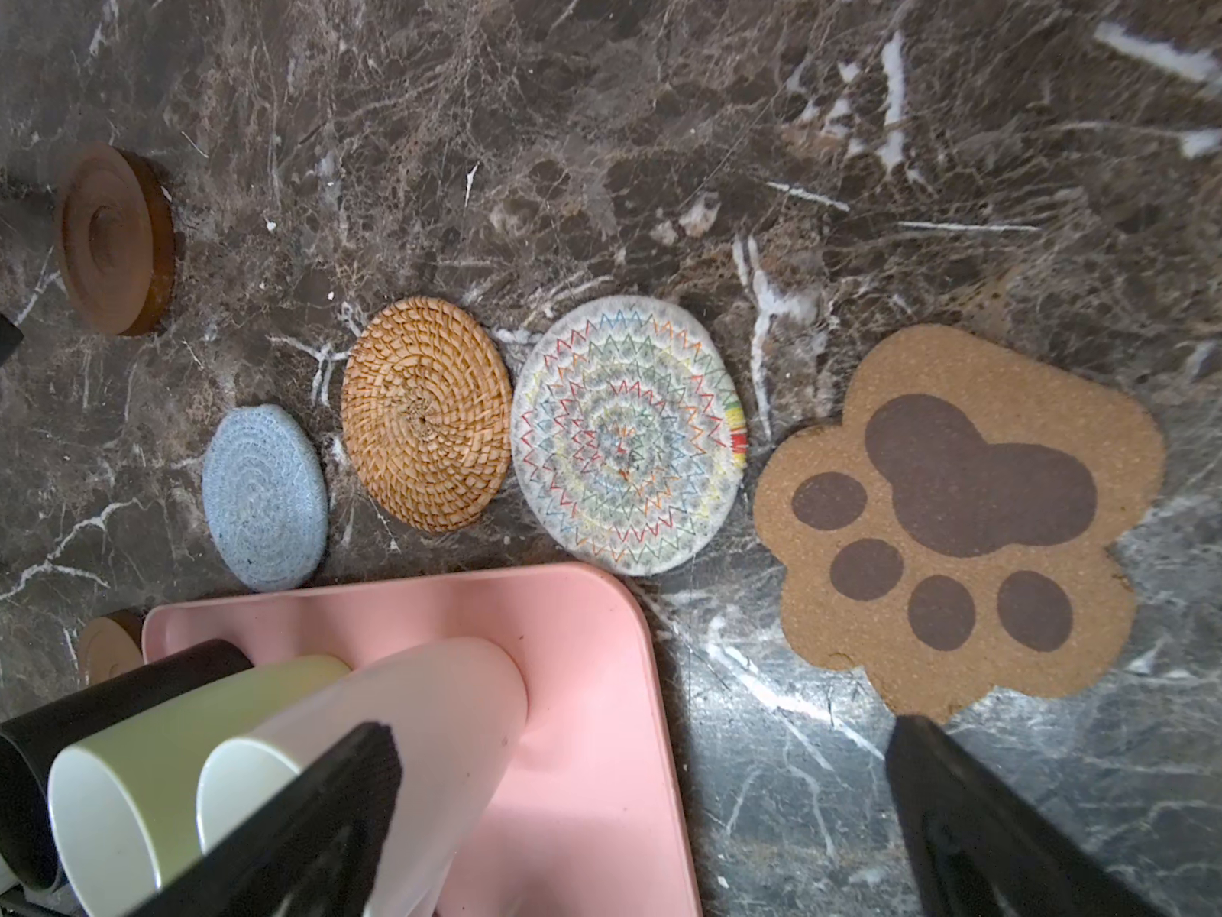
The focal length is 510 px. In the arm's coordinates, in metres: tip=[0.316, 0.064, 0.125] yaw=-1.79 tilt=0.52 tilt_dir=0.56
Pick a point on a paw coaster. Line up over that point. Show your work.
Paw coaster: at (942, 517)
Where the gripper would land: (755, 563)
Offset right in the picture ≈ 0.062 m
Offset up in the picture ≈ 0.024 m
Picture right, in the arm's axes = (cos(yaw), sin(yaw)) = (cos(-1.79), sin(-1.79)) = (-0.217, -0.976)
Picture up, in the arm's axes = (-sin(yaw), cos(yaw)) = (0.976, -0.217)
Move = offset right * picture right + offset up * picture up = 0.062 * (-0.217, -0.976) + 0.024 * (0.976, -0.217) = (0.010, -0.066) m
Goal = tip + move = (0.316, 0.064) + (0.010, -0.066) = (0.326, -0.002) m
Length of the move = sqrt(0.010^2 + (-0.066)^2) = 0.067 m
Already lined up (within 0.02 m)? 0.067 >= 0.02, so no
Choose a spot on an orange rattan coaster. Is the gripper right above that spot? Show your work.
Orange rattan coaster: at (427, 390)
Where the gripper would land: (755, 563)
Offset right in the picture ≈ -0.159 m
Offset up in the picture ≈ 0.063 m
Picture right, in the arm's axes = (cos(yaw), sin(yaw)) = (cos(-1.79), sin(-1.79)) = (-0.217, -0.976)
Picture up, in the arm's axes = (-sin(yaw), cos(yaw)) = (0.976, -0.217)
Move = offset right * picture right + offset up * picture up = -0.159 * (-0.217, -0.976) + 0.063 * (0.976, -0.217) = (0.096, 0.142) m
Goal = tip + move = (0.316, 0.064) + (0.096, 0.142) = (0.412, 0.206) m
Length of the move = sqrt(0.096^2 + 0.142^2) = 0.171 m
Lined up (within 0.02 m)? 0.171 >= 0.02, so no
